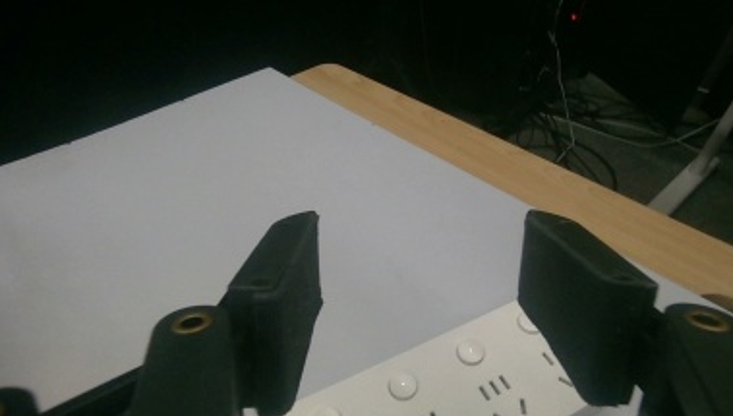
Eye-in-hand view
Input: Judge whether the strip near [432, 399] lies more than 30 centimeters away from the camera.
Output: Nope
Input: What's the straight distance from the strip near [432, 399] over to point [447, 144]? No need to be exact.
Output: 30 centimeters
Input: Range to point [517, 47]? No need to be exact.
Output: 154 centimeters
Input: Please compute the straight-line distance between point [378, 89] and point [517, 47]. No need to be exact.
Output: 121 centimeters
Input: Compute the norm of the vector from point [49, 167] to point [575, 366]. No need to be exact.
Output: 47 centimeters
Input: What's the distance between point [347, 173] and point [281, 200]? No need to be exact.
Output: 7 centimeters
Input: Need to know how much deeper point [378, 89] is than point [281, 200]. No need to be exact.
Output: 18 centimeters
